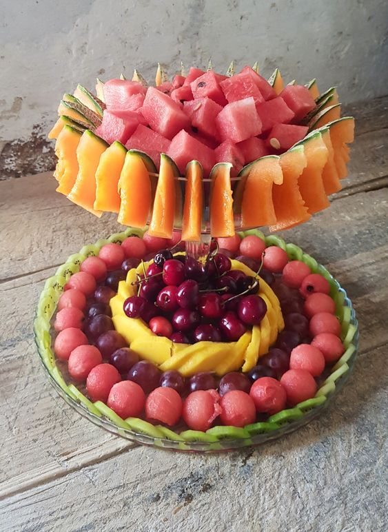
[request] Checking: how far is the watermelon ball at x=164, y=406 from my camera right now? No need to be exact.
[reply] 0.76 metres
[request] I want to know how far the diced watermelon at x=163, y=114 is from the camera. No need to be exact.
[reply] 0.74 metres
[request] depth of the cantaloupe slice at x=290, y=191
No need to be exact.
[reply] 0.73 metres
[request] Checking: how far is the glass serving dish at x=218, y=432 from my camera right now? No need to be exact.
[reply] 0.75 metres
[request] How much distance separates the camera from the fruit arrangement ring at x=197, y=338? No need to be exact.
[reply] 0.82 metres
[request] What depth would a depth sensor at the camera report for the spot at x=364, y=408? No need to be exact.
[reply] 0.81 metres
